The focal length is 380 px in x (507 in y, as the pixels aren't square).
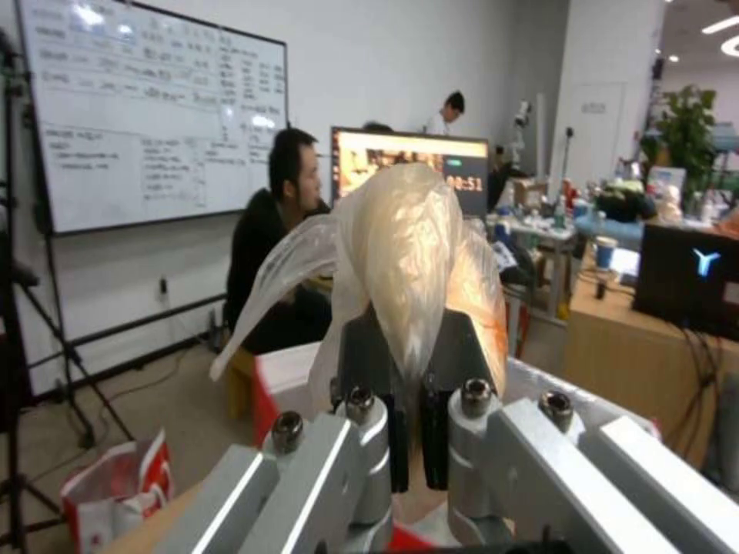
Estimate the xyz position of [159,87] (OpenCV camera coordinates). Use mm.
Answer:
(-1187, -827, 2121)

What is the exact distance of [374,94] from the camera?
365.7cm

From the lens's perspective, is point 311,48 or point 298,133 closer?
point 298,133

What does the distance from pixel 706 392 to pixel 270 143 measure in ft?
8.44

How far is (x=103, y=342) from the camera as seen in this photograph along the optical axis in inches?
89.55

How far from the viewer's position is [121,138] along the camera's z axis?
2.01 meters

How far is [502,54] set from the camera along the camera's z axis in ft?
18.39

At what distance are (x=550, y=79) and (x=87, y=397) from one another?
5990 mm

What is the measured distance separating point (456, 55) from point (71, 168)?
4.21m

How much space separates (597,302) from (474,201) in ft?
1.79

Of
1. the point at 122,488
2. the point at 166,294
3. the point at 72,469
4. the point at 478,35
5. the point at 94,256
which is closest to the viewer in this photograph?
the point at 122,488

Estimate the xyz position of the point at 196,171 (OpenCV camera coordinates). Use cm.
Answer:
(-107.9, -51.4, 235.5)

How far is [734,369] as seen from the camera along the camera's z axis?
3.647 ft

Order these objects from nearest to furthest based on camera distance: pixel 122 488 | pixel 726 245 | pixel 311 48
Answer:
pixel 726 245 → pixel 122 488 → pixel 311 48

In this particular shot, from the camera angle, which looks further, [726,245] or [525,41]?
[525,41]

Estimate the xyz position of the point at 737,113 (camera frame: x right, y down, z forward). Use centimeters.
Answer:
(488.9, -165.5, 490.4)

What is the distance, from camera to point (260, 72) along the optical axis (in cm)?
259.2

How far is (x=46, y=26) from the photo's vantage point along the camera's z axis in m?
1.73

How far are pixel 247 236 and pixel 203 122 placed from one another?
1.01m

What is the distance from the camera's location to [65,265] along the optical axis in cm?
206.1

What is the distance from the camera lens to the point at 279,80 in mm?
2712

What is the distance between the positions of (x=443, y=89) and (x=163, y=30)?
329.7 cm

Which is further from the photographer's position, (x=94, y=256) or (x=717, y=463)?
(x=94, y=256)
